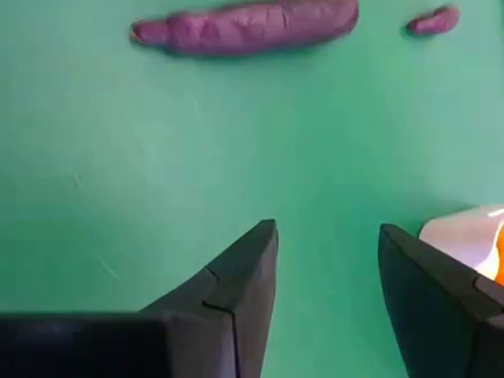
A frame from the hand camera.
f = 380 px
(1) If the long purple eggplant @ (298, 20) and the small eggplant @ (435, 23) swapped places, on which side of the long purple eggplant @ (298, 20) would the small eggplant @ (435, 23) then be in the image, right or left?
Solution: Left.
(2) To slide the small eggplant @ (435, 23) toward the long purple eggplant @ (298, 20), which way should I push it, right or left, from the camera's view?
Solution: Left.
